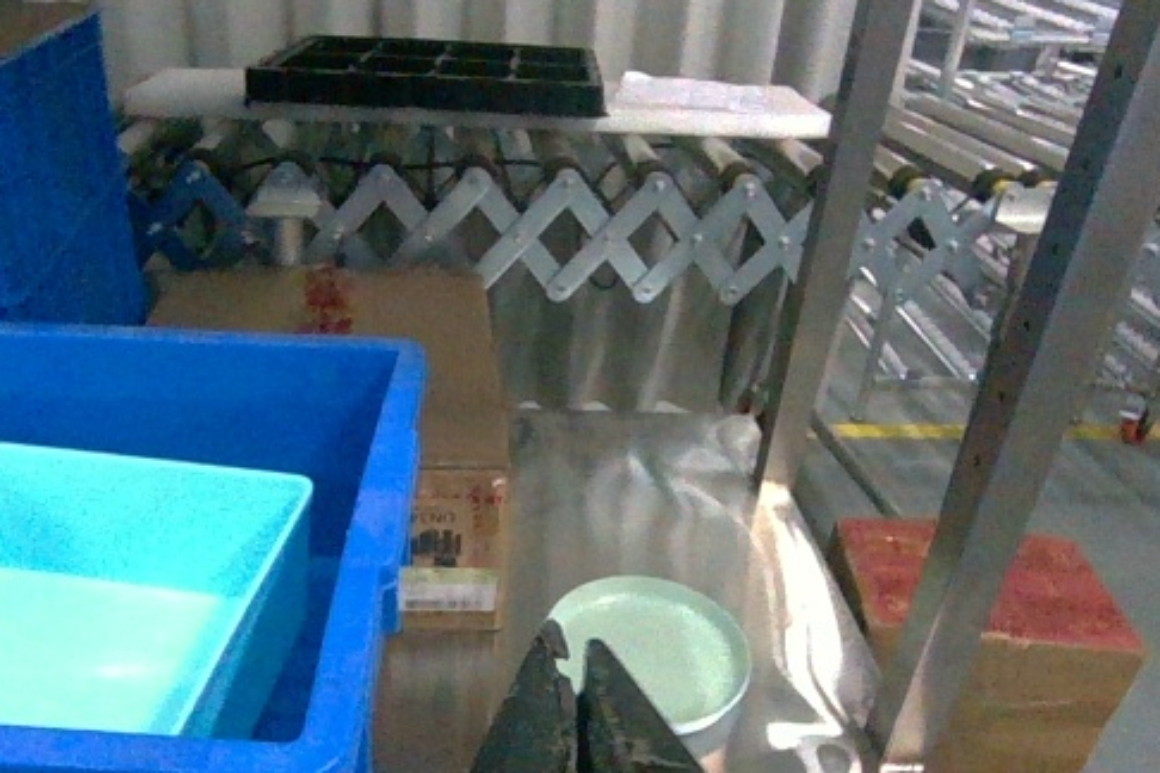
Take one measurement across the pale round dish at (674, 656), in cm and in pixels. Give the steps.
Real size ≈ 18.3 cm
Edges: (555, 607), (745, 686)
Size in the image = √((745 - 555)² + (686 - 607)²) = 206 px
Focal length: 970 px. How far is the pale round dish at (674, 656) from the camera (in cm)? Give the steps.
Distance = focal length × real size / size in the image = 970 × 18.3 / 206 = 86.2 cm
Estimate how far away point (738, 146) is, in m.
1.28
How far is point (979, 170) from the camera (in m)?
1.25
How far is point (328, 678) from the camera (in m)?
0.36
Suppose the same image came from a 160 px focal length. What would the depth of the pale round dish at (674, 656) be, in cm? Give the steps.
Distance = focal length × real size / size in the image = 160 × 18.3 / 206 = 14.2 cm
